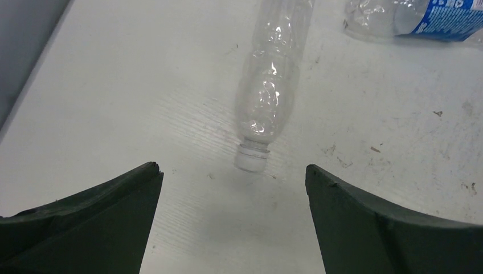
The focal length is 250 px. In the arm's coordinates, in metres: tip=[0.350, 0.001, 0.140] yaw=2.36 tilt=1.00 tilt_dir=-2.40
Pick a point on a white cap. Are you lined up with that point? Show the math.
White cap: at (250, 159)
Spot straight below the gripper: (228, 167)
Gap right in the picture ≈ 0.024 m
Gap up in the picture ≈ 0.010 m
Picture right, in the arm's axes = (cos(yaw), sin(yaw)) = (cos(2.36), sin(2.36)) = (-0.710, 0.704)
Picture up, in the arm's axes = (-sin(yaw), cos(yaw)) = (-0.704, -0.710)
Move = gap right × picture right + gap up × picture up = 0.024 × (-0.710, 0.704) + 0.010 × (-0.704, -0.710) = (-0.024, 0.010) m
New position = tip + move = (0.350, 0.001) + (-0.024, 0.010) = (0.326, 0.011) m
Distance to move = √((-0.024)² + 0.010²) = 0.026 m
Lined up (within 0.02 m)? 0.026 ≥ 0.02, so no
